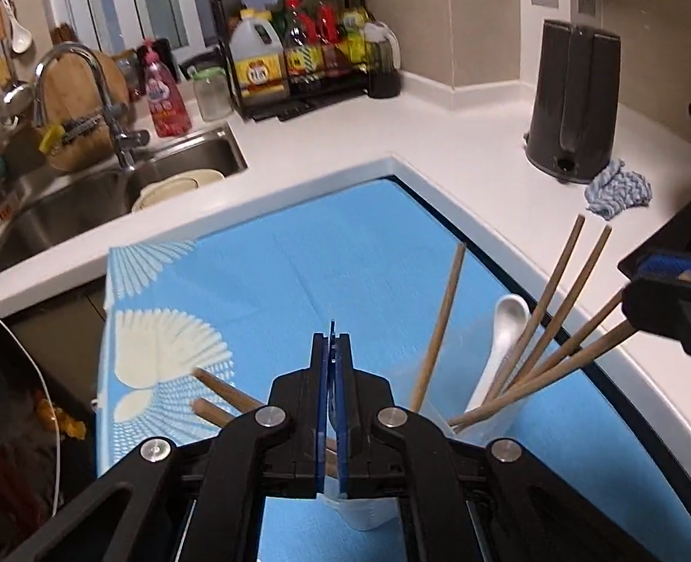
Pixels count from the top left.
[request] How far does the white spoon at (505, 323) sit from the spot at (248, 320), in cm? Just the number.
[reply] 30.9
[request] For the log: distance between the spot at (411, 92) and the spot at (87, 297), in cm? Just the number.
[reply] 84.7
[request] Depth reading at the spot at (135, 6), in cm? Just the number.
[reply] 71.7
